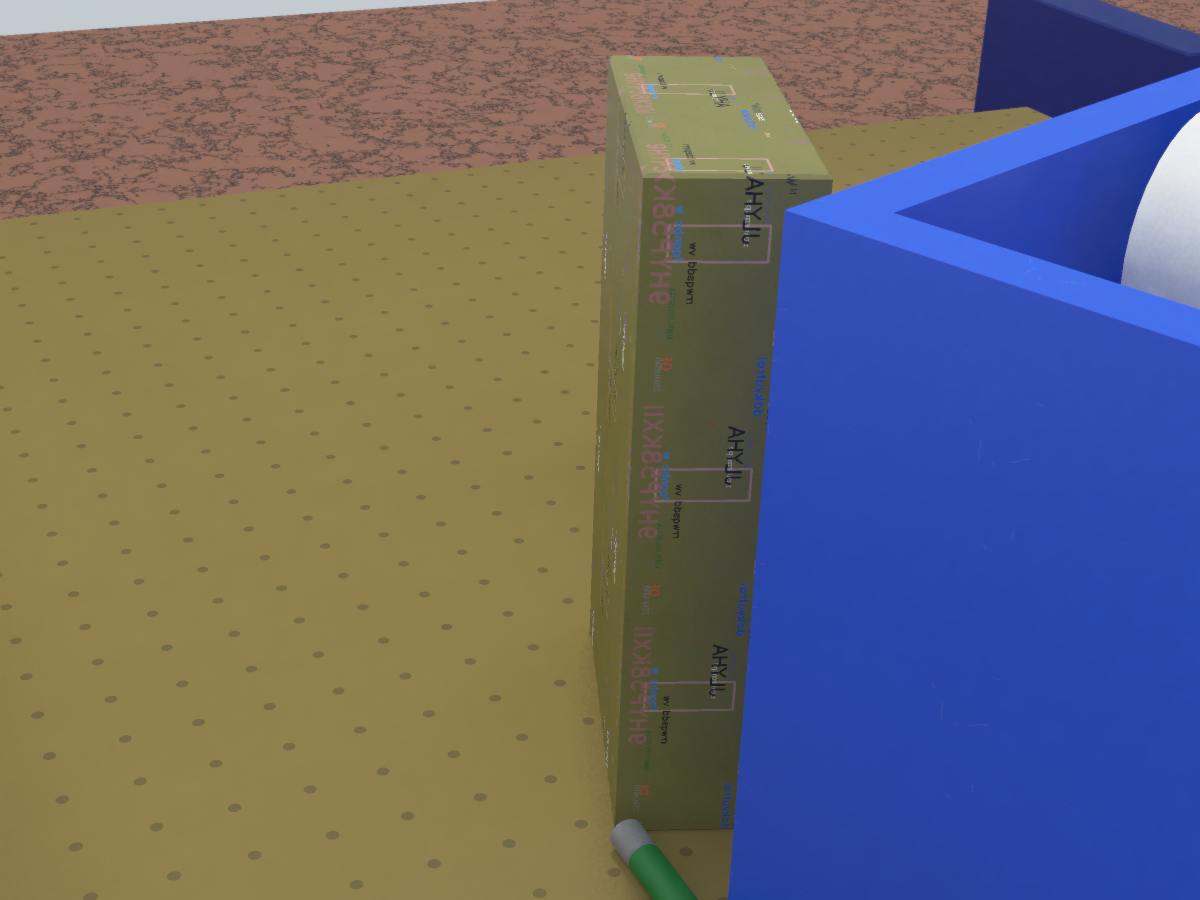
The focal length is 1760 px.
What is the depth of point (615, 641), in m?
0.419
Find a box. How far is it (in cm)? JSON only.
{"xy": [685, 417], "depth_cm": 37.4}
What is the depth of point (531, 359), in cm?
67.0
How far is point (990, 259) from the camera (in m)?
0.295
